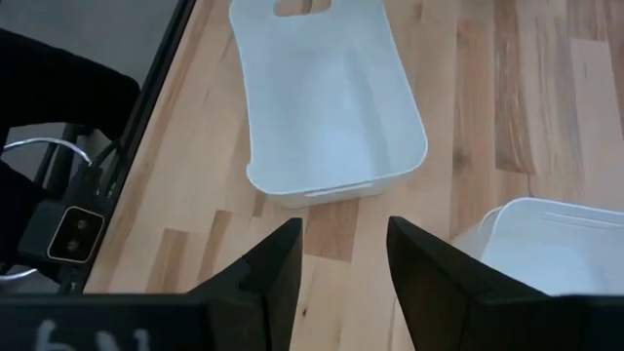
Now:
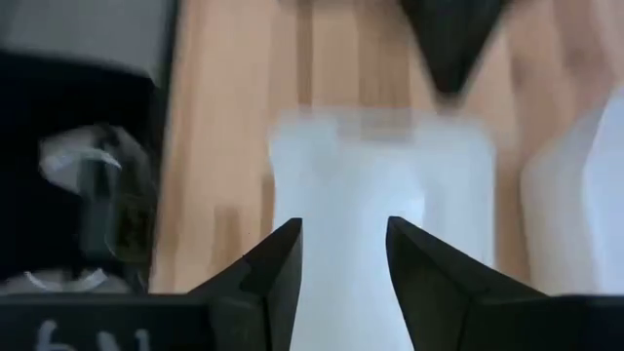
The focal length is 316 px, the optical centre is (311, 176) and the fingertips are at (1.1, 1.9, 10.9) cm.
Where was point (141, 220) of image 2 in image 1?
[90, 228]
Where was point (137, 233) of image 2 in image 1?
[83, 240]
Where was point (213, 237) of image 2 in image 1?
[157, 258]
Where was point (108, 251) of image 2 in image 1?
[47, 253]
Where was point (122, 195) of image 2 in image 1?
[76, 201]
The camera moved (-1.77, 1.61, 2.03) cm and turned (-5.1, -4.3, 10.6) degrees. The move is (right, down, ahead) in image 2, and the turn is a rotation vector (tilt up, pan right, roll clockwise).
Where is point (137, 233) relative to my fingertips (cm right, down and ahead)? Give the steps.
Same point in image 1: (83, 240)
Lens distortion: small, but the parallax is too slight for a reliable depth
Estimated depth: about 27.7 cm
Right of the camera = (x - centre x) * depth / focal length = (137 - 311) * 27.7 / 316 = -15.3 cm
Down from the camera = (y - centre y) * depth / focal length = (233 - 176) * 27.7 / 316 = 5.0 cm
Offset = (right, down, depth) - fingertips = (-15.3, 5.0, 27.7) - (1.1, 1.9, 10.9) = (-16.4, 3.1, 16.8) cm
Between the fingers? no
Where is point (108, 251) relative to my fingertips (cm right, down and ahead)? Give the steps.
Same point in image 1: (47, 253)
Lens distortion: small, but the parallax is too slight for a reliable depth
Estimated depth: about 25.4 cm
Right of the camera: about -16.5 cm
Down from the camera: about 6.0 cm
Offset = (right, down, depth) - fingertips = (-16.5, 6.0, 25.4) - (1.1, 1.9, 10.9) = (-17.6, 4.1, 14.5) cm
Between the fingers? no
